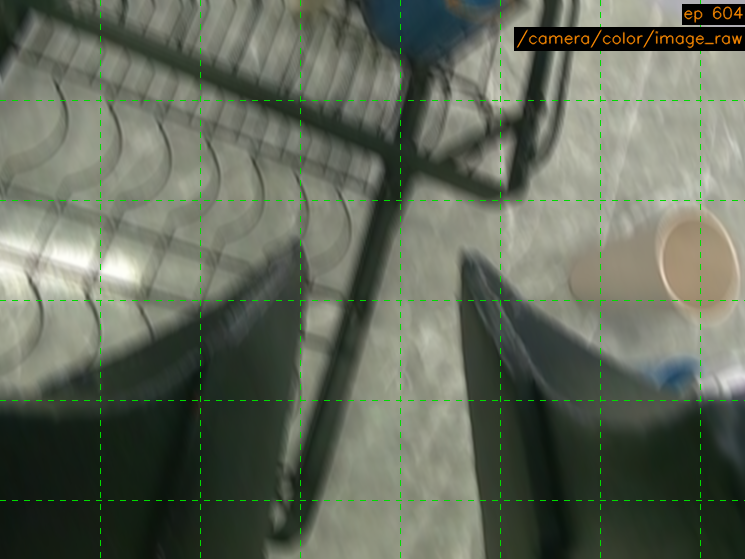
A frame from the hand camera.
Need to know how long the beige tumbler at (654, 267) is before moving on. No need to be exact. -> 14 centimetres.
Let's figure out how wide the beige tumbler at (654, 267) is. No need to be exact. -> 8 centimetres.
